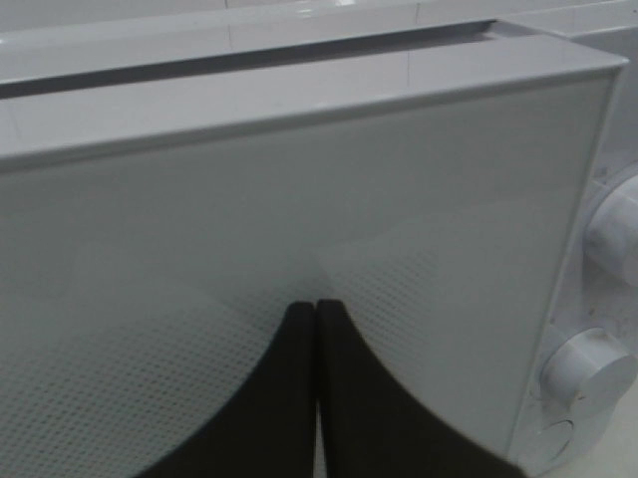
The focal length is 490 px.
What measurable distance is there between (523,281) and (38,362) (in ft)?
0.420

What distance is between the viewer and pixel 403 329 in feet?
0.453

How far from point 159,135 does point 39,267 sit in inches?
1.36

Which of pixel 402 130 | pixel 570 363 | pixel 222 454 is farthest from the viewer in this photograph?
pixel 570 363

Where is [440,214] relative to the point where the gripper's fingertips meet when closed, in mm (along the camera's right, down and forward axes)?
(31, -32, 1)

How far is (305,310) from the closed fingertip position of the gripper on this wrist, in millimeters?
15

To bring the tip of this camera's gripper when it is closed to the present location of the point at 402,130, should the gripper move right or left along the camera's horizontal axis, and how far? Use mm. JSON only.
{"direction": "right", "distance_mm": 18}

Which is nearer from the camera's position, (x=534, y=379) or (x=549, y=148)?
(x=549, y=148)

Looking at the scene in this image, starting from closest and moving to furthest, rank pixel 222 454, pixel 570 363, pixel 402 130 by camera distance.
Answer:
pixel 222 454
pixel 402 130
pixel 570 363

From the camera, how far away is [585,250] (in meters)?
0.162

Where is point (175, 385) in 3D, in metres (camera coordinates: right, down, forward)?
(-0.034, 0.041, 0.119)

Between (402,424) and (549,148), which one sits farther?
(549,148)

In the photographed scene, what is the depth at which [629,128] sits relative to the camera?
14.5 centimetres

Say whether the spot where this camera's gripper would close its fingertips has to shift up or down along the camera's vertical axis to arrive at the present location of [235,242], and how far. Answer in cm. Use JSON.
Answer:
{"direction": "up", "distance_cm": 2.6}

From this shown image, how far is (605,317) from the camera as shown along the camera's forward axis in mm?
188

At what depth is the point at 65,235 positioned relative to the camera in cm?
9.3

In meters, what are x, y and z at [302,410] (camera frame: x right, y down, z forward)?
(-0.002, 0.029, 0.075)

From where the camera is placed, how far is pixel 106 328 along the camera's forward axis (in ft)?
0.345

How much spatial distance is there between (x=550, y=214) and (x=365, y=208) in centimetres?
5.8

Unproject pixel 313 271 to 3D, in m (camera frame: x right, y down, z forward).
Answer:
(-0.001, 0.013, 0.117)

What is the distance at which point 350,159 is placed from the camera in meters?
0.106

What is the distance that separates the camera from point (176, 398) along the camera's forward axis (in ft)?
0.398

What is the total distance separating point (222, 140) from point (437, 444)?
6.3 centimetres

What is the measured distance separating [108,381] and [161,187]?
4.9cm

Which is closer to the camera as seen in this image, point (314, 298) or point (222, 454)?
point (222, 454)

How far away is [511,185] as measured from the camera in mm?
126
